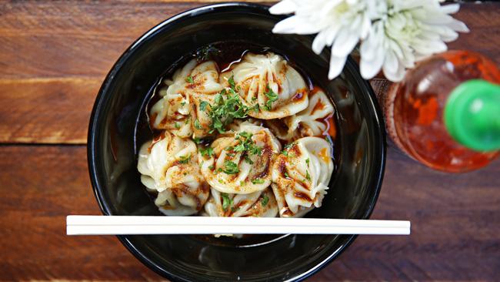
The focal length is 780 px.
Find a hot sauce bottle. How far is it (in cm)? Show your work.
Position in the image: (447, 111)
Edges: (424, 163), (475, 54)
Size in the image = √((475 - 424)² + (163 - 54)²) = 120 px
Actual size ≈ 7.2 cm
Distance from the camera = focal length · actual size / size in the image = 780 · 7.2 / 120 = 46.8 cm
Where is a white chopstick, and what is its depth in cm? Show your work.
Position in the image: (228, 225)
Edges: (66, 225), (408, 227)
Size in the image = √((408 - 66)² + (227 - 225)²) = 342 px
Actual size ≈ 22.1 cm
Distance from the camera = focal length · actual size / size in the image = 780 · 22.1 / 342 = 50.4 cm
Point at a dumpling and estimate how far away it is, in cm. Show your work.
Position in the image: (268, 85)
Edges: (232, 68), (306, 105)
Size in the image = √((306 - 232)² + (105 - 68)²) = 83 px
Actual size ≈ 5.7 cm
Distance from the camera = focal length · actual size / size in the image = 780 · 5.7 / 83 = 53.6 cm
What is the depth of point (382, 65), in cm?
47.4
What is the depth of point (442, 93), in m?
0.463
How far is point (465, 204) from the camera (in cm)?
59.2
